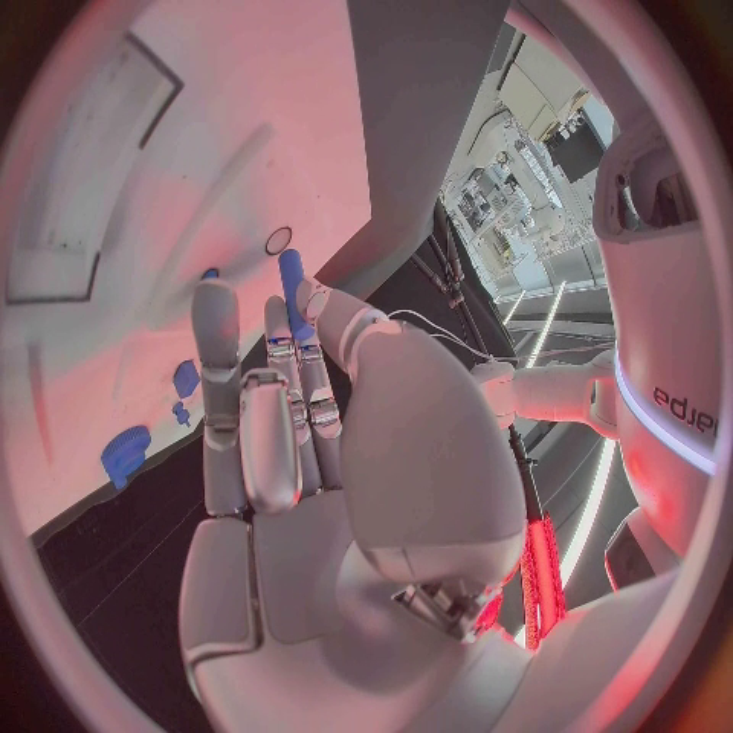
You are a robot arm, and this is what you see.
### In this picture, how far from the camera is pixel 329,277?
27.2 cm.

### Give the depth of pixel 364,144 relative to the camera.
11.3 cm.

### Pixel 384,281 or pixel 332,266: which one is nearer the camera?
Pixel 332,266.

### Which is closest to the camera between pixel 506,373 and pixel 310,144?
Pixel 310,144.

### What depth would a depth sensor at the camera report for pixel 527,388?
33.7 cm.

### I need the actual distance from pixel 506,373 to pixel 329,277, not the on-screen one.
38.1 cm.

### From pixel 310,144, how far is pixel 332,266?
16.4 cm.

